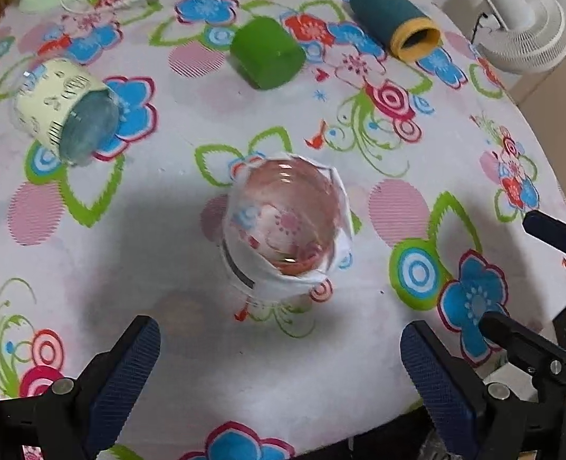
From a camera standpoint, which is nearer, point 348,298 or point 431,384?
point 431,384

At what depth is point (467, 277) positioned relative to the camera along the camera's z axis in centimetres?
23.6

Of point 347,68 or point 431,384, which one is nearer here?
point 431,384

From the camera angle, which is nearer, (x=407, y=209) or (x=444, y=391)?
(x=444, y=391)

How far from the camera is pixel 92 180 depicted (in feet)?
0.71

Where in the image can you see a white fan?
(526, 25)

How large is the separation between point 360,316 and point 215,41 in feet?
0.94

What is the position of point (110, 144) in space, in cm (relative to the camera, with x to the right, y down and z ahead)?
(-13.8, -6.9, 22.8)

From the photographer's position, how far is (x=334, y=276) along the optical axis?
21.9 centimetres

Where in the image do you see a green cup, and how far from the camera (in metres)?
(267, 54), 0.229 metres

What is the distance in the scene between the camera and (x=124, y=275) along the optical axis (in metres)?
0.20

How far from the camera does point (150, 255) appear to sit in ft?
0.67

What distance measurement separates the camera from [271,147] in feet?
0.81

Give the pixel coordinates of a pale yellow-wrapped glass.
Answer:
(66, 112)

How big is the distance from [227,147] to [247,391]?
174 millimetres

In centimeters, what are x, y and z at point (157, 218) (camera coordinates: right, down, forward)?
(-8.7, -0.8, 21.4)

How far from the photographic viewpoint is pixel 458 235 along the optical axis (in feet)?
0.81

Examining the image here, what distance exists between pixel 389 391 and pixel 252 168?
0.565ft

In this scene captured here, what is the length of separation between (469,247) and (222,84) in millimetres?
258

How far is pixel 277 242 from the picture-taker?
0.22 m
